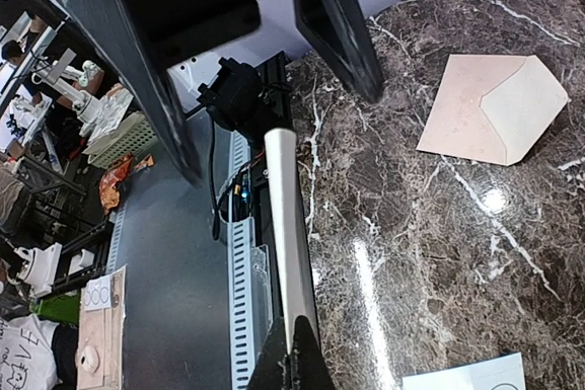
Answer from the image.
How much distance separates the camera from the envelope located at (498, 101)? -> 14.1 inches
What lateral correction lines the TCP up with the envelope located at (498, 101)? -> 9.7 inches to the right
